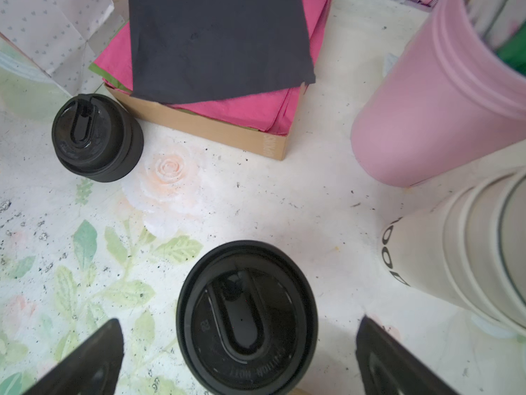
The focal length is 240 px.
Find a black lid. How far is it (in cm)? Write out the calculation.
Position in the image: (246, 307)
Endpoints: (176, 317), (317, 317)
Size in the image = 317 - 176 = 141 px
True size: about 8.5 cm
Depth = focal length * true size / size in the image = 240 * 8.5 / 141 = 14.5 cm
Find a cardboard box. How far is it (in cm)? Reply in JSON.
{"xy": [249, 139], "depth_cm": 25.1}
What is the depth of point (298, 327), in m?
0.133
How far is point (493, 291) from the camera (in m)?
0.115
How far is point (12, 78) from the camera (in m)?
0.337
